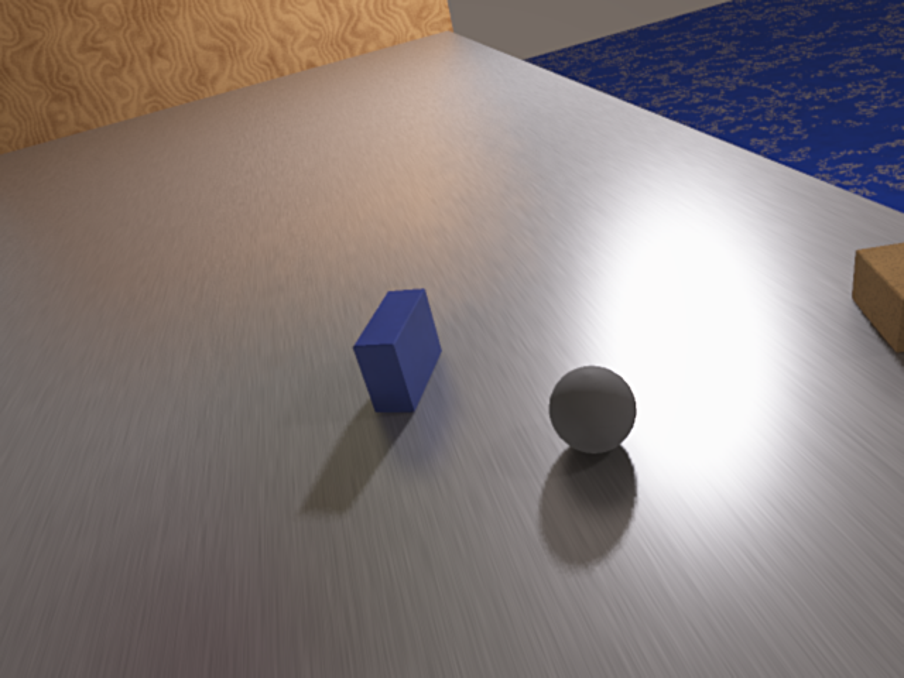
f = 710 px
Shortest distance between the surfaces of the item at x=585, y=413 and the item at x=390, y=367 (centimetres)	9
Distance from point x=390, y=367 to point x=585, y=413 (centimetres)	12
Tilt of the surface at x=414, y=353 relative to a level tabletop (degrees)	90
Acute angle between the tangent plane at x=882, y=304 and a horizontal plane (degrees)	90
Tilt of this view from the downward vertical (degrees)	59
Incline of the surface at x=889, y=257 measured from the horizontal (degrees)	0
